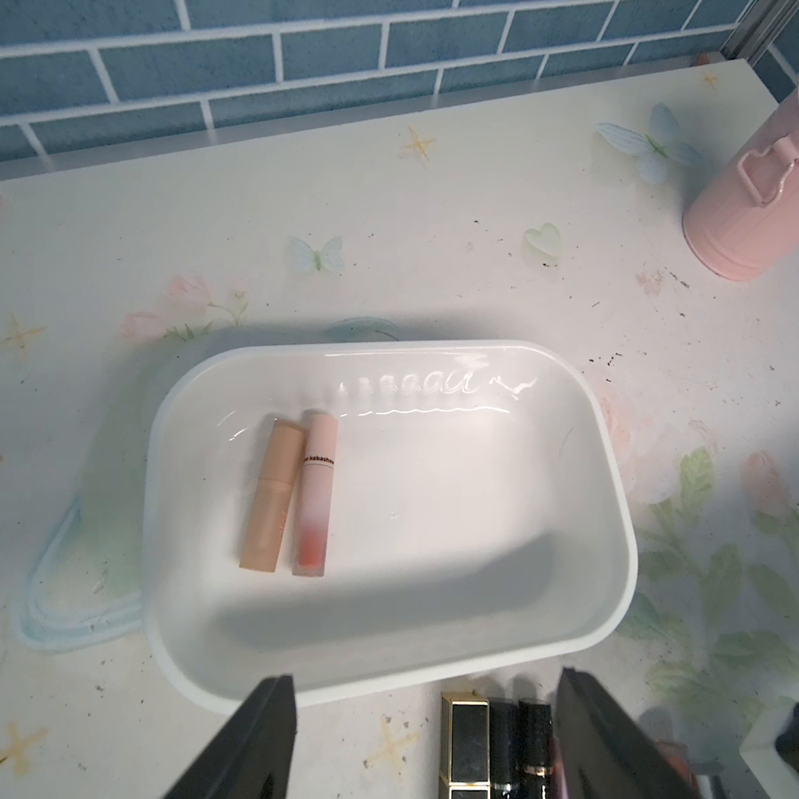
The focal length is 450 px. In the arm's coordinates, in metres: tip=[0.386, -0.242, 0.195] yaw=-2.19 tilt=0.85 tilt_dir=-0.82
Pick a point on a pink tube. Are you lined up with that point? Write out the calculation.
Pink tube: at (314, 494)
Where the gripper would land, going straight down: (358, 635)
Offset right in the image ~ -0.031 m
Offset up in the image ~ 0.074 m
Image right, in the arm's axes = (cos(yaw), sin(yaw)) = (cos(-2.19), sin(-2.19)) = (-0.580, -0.814)
Image up, in the arm's axes = (-sin(yaw), cos(yaw)) = (0.814, -0.580)
Move = offset right * image right + offset up * image up = -0.031 * (-0.580, -0.814) + 0.074 * (0.814, -0.580) = (0.078, -0.018) m
Goal = tip + move = (0.386, -0.242) + (0.078, -0.018) = (0.464, -0.260) m
Length of the move = sqrt(0.078**2 + (-0.018)**2) = 0.080 m
Lined up (within 0.02 m)? 0.080 >= 0.02, so no
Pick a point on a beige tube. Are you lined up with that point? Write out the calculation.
Beige tube: at (272, 494)
Where the gripper would land, going straight down: (358, 635)
Offset right in the image ~ -0.054 m
Offset up in the image ~ 0.073 m
Image right, in the arm's axes = (cos(yaw), sin(yaw)) = (cos(-2.19), sin(-2.19)) = (-0.580, -0.814)
Image up, in the arm's axes = (-sin(yaw), cos(yaw)) = (0.814, -0.580)
Move = offset right * image right + offset up * image up = -0.054 * (-0.580, -0.814) + 0.073 * (0.814, -0.580) = (0.091, 0.002) m
Goal = tip + move = (0.386, -0.242) + (0.091, 0.002) = (0.477, -0.240) m
Length of the move = sqrt(0.091**2 + 0.002**2) = 0.091 m
Lined up (within 0.02 m)? 0.091 >= 0.02, so no
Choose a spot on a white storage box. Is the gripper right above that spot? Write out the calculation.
White storage box: at (620, 538)
Where the gripper would land, going straight down: (358, 635)
Offset right in the image ~ 0.140 m
Offset up in the image ~ 0.047 m
Image right, in the arm's axes = (cos(yaw), sin(yaw)) = (cos(-2.19), sin(-2.19)) = (-0.580, -0.814)
Image up, in the arm's axes = (-sin(yaw), cos(yaw)) = (0.814, -0.580)
Move = offset right * image right + offset up * image up = 0.140 * (-0.580, -0.814) + 0.047 * (0.814, -0.580) = (-0.043, -0.141) m
Goal = tip + move = (0.386, -0.242) + (-0.043, -0.141) = (0.343, -0.383) m
Length of the move = sqrt((-0.043)**2 + (-0.141)**2) = 0.147 m
Lined up (within 0.02 m)? 0.147 >= 0.02, so no
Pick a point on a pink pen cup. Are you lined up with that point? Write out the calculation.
Pink pen cup: at (784, 200)
Where the gripper would land, going straight down: (358, 635)
Offset right in the image ~ 0.308 m
Offset up in the image ~ 0.290 m
Image right, in the arm's axes = (cos(yaw), sin(yaw)) = (cos(-2.19), sin(-2.19)) = (-0.580, -0.814)
Image up, in the arm's axes = (-sin(yaw), cos(yaw)) = (0.814, -0.580)
Move = offset right * image right + offset up * image up = 0.308 * (-0.580, -0.814) + 0.290 * (0.814, -0.580) = (0.057, -0.419) m
Goal = tip + move = (0.386, -0.242) + (0.057, -0.419) = (0.443, -0.661) m
Length of the move = sqrt(0.057**2 + (-0.419)**2) = 0.423 m
Lined up (within 0.02 m)? 0.423 >= 0.02, so no
